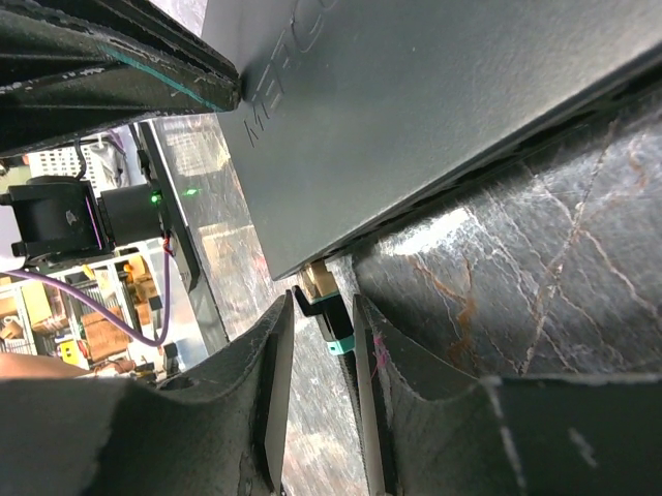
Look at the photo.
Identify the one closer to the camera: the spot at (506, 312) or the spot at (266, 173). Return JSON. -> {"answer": "spot at (506, 312)"}
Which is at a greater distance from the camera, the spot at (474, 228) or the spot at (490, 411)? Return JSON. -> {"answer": "spot at (474, 228)"}
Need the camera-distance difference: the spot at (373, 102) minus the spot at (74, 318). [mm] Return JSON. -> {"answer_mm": -3349}
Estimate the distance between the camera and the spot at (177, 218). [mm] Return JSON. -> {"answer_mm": 433}
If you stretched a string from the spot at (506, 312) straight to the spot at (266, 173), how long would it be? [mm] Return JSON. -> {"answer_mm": 85}
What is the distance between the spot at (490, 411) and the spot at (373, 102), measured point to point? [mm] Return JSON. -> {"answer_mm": 63}
